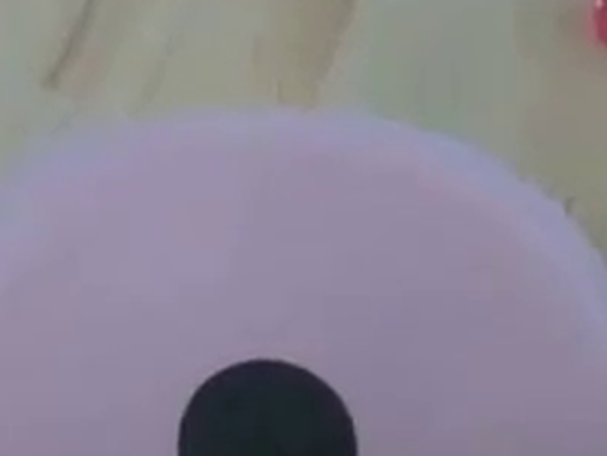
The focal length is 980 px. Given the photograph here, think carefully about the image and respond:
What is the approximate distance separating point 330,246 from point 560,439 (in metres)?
0.03

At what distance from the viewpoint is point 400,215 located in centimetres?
10.0

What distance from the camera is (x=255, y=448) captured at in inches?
3.59

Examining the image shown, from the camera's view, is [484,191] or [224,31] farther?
[224,31]

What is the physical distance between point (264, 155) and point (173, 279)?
16mm

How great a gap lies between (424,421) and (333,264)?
17 mm

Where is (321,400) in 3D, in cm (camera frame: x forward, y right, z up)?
(9.3, 0.1, -1.6)

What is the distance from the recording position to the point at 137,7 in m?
0.21

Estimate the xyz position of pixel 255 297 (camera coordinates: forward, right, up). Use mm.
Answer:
(96, -5, -7)

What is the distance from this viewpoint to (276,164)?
0.10 meters

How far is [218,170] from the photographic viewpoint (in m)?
0.10

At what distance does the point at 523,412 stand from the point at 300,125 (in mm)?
36

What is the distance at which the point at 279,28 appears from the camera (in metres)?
0.22

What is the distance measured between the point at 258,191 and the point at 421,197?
0.02m

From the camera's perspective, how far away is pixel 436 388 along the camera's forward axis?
0.10 m

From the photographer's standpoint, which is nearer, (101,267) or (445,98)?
(101,267)

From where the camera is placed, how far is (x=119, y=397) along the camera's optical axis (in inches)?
3.60

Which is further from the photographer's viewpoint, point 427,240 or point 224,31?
point 224,31

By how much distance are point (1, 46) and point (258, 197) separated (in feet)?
0.42

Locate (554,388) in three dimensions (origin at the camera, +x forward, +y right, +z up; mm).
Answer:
(97, 24, -15)

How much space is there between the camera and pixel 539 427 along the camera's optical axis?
95 mm
